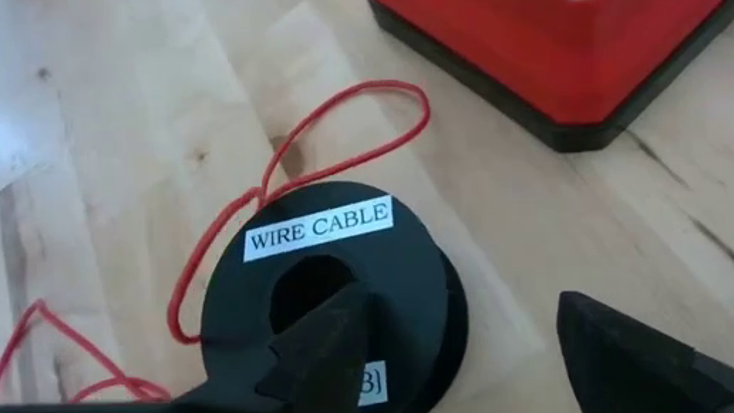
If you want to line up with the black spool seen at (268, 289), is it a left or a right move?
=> Left.
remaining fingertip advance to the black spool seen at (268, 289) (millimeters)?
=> About 14 millimeters.
